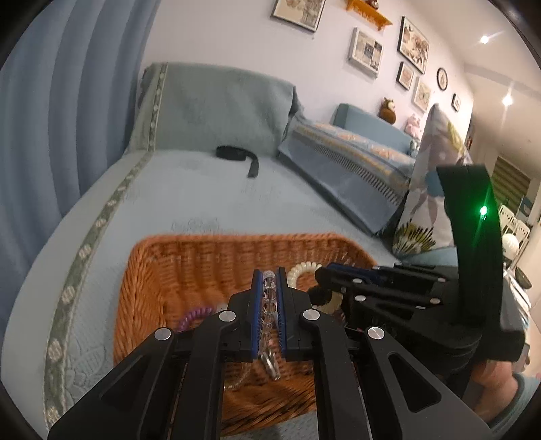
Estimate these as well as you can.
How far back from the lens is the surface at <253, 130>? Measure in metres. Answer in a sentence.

The camera sees the surface at <253, 130> at a depth of 0.951 m.

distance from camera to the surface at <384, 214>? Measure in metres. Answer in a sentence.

The surface at <384, 214> is at a depth of 0.486 m.

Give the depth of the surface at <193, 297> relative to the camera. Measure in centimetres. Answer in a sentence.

Looking through the camera, the surface at <193, 297> is about 21.5 cm away.

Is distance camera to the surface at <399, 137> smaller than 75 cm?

no

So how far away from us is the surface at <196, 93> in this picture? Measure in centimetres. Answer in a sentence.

Along the camera's viewing axis, the surface at <196, 93> is 79.0 cm out.

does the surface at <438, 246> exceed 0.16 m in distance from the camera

yes

